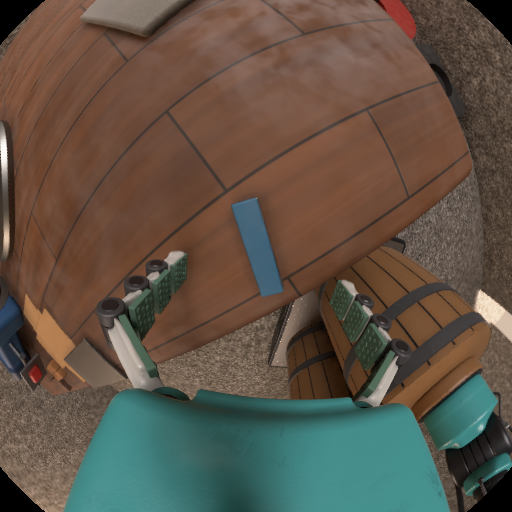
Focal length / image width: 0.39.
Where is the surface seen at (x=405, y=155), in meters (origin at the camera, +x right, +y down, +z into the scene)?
(0.121, -0.082, 0.116)

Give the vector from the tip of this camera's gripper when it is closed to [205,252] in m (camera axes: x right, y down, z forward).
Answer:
(-0.044, -0.021, 0.001)

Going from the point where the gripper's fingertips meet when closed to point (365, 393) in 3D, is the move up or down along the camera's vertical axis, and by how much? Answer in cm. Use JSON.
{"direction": "down", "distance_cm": 3.6}

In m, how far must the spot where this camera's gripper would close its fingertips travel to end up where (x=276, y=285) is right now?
0.012

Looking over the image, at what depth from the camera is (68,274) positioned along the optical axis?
0.535 feet

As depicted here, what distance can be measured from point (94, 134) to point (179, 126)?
0.289 ft

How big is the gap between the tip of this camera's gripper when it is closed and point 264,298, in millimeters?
23

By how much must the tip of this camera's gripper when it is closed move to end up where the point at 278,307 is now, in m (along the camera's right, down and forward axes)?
(0.015, 0.027, 0.021)

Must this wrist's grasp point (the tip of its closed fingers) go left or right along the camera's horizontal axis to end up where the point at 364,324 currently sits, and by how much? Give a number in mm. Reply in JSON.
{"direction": "right", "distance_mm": 61}

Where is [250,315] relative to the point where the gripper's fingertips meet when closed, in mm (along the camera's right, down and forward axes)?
(-10, 34, 22)

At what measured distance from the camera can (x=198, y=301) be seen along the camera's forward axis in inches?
6.56

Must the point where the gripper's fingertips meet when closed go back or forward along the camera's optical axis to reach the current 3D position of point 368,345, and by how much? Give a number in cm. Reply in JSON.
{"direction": "back", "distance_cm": 5.7}

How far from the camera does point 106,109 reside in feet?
0.339

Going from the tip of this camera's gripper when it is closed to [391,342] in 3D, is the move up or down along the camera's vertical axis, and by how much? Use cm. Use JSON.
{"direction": "down", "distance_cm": 2.7}

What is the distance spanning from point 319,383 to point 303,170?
0.694m

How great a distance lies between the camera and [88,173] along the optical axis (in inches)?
4.88

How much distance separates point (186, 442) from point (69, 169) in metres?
0.228

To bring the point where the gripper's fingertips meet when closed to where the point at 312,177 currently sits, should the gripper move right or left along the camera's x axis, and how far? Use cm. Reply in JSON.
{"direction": "right", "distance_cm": 3.4}

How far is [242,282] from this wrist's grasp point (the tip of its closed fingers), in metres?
0.019

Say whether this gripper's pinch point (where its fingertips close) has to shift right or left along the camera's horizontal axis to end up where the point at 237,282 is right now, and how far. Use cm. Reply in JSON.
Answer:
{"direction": "left", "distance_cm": 2.0}
